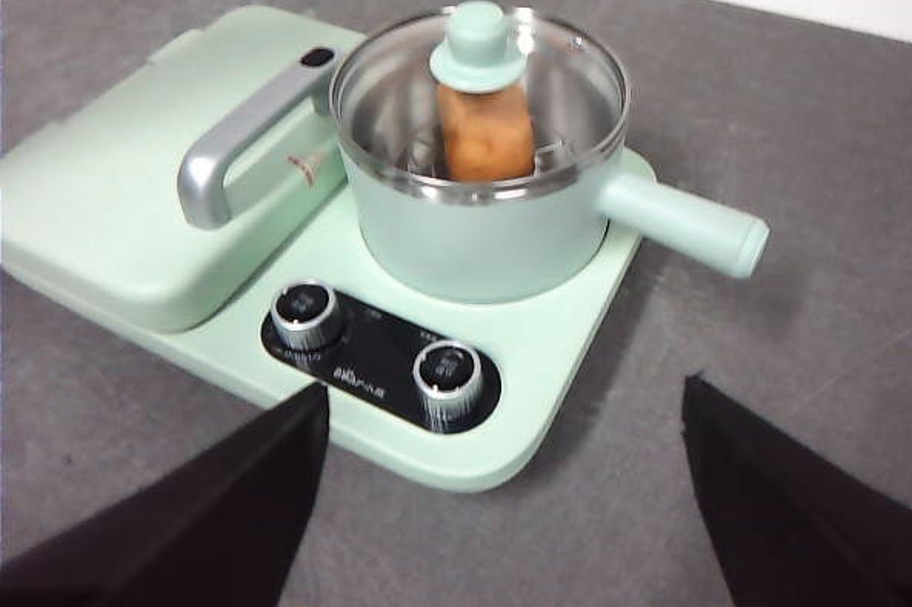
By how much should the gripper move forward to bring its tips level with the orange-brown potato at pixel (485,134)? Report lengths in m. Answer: 0.249m
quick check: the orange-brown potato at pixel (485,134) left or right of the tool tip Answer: left
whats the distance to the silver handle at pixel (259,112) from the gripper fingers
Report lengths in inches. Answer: 12.1in
